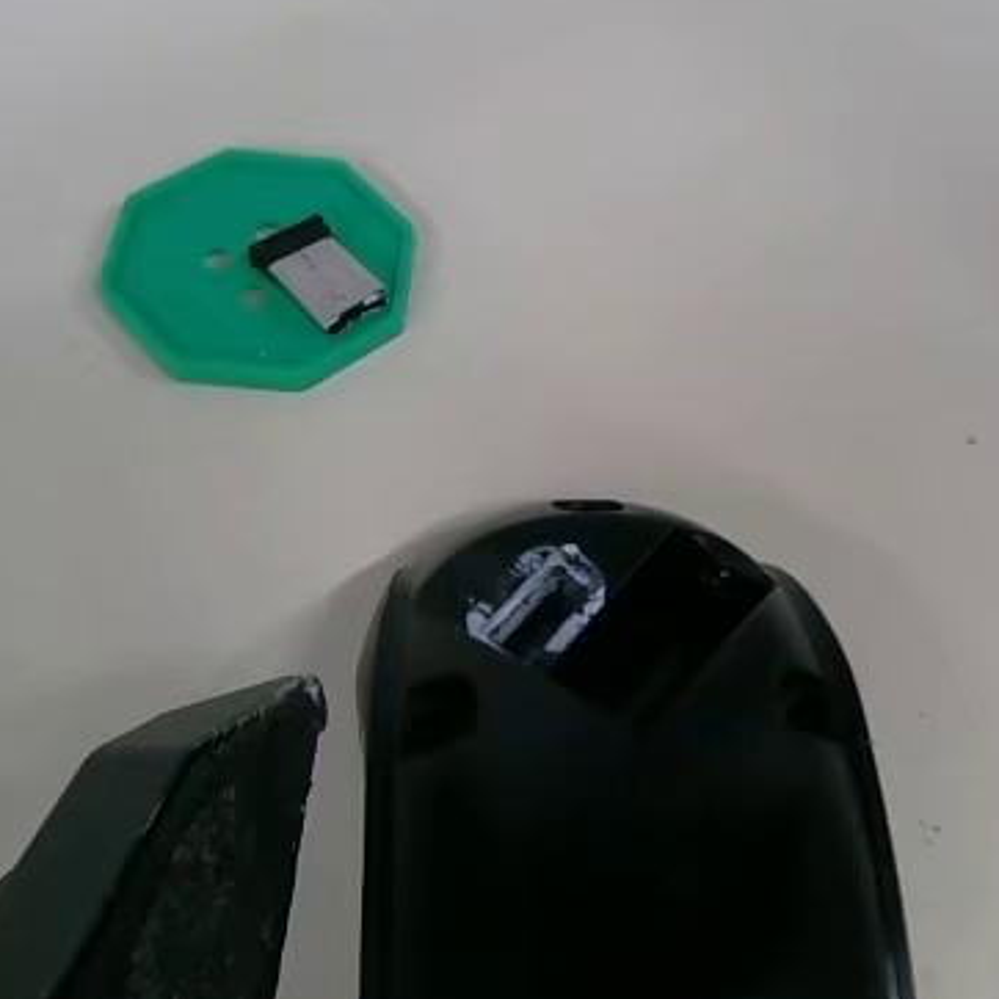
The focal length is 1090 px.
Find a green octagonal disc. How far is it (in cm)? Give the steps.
Position in the image: (211, 315)
Edges: (108, 255), (411, 283)
Size in the image = √((411 - 108)² + (283 - 255)²) = 304 px
Physical size ≈ 4.8 cm
Distance = focal length × physical size / size in the image = 1090 × 4.8 / 304 = 17.2 cm
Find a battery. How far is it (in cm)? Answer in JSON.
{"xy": [302, 255], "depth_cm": 17.2}
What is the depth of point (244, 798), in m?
0.08
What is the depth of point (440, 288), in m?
0.18
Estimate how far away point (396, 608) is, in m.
0.14
